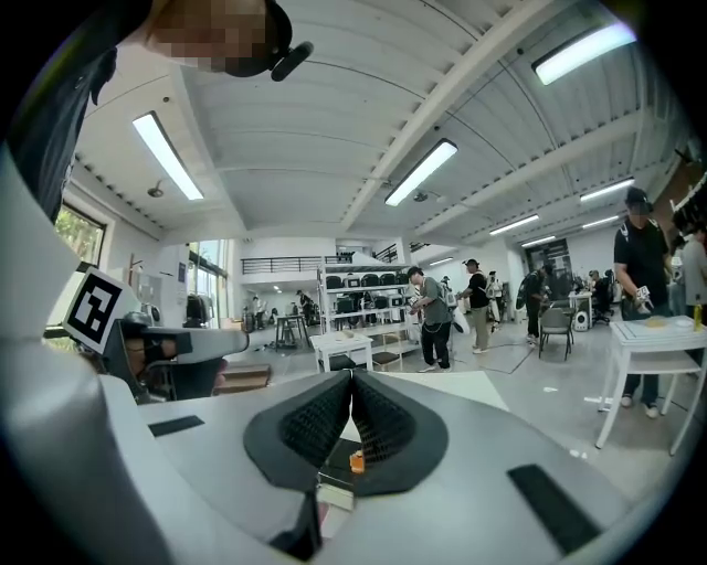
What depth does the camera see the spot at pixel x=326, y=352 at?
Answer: I'd estimate 168.4 centimeters.
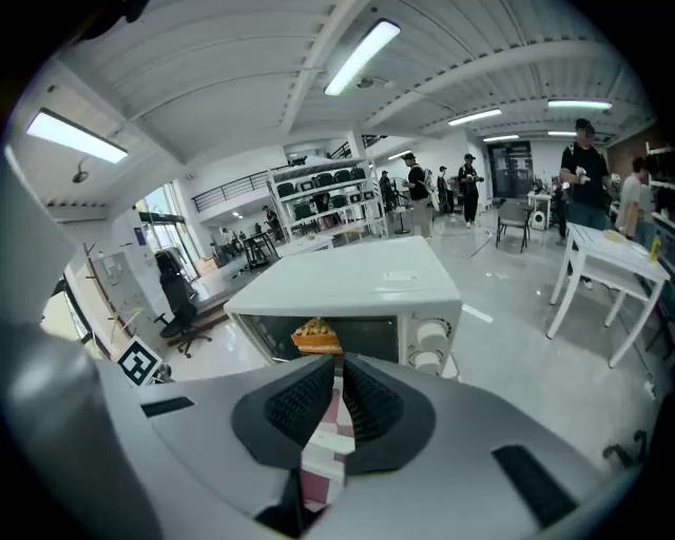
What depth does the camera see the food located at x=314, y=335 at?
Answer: I'd estimate 33.1 centimeters.
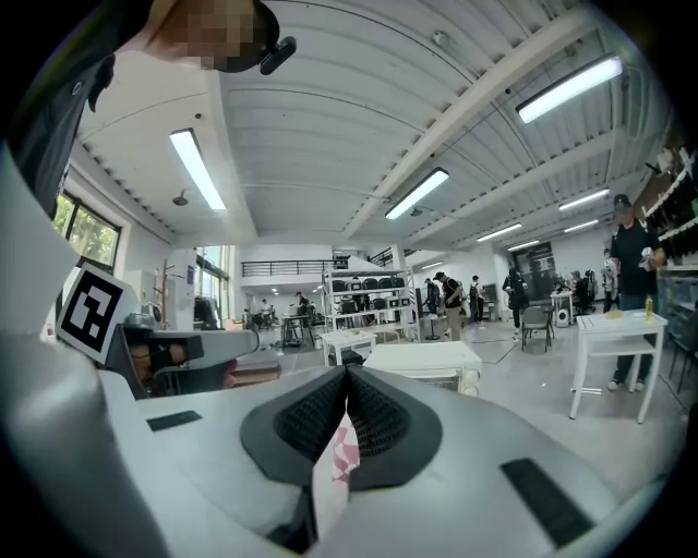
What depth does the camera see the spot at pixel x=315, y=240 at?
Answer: I'd estimate 352.5 centimeters.
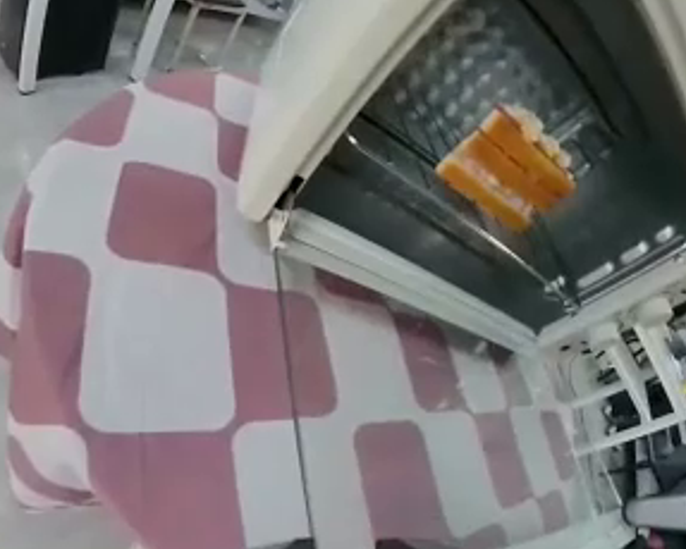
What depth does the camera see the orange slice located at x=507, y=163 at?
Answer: I'd estimate 24.6 centimeters.
